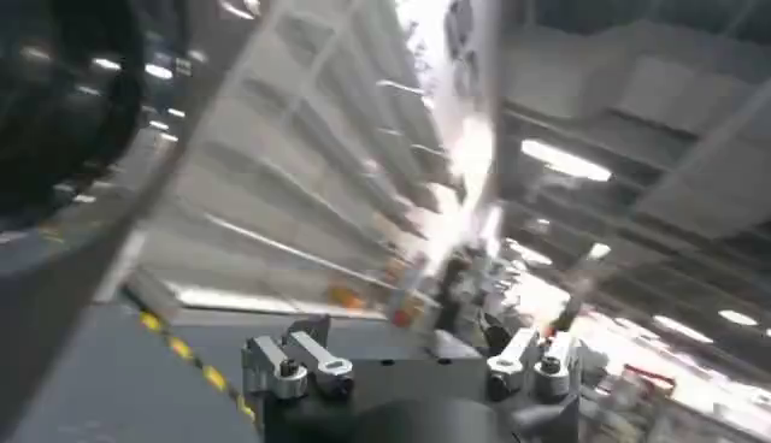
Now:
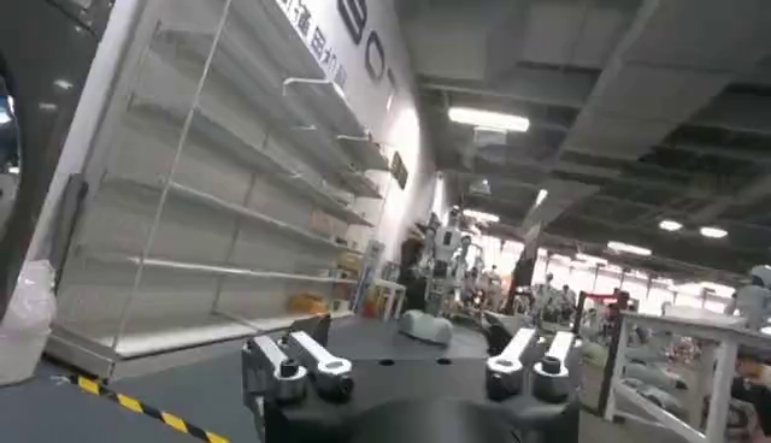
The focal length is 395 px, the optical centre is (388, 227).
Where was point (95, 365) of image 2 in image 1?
[161, 306]
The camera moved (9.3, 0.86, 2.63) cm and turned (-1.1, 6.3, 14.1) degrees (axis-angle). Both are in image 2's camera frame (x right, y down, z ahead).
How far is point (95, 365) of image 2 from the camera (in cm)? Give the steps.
In image 1: (161, 306)
Lens distortion: small
With the camera's turn undone = (161, 306) rotated by (1.1, -6.3, -14.1) degrees = (129, 365)
Disparity in x = 129 − 95 = 34 px
Pixels from centre = 129 − 388 = -259 px
Depth = (focal length × move right − pixels from centre × move ahead) ÷ disparity = (395 × 9.3 − (-259) × 2.63) ÷ 34 = (3673.5 − (-681.17)) ÷ 34 = 4354.67 ÷ 34 = 128.1 cm
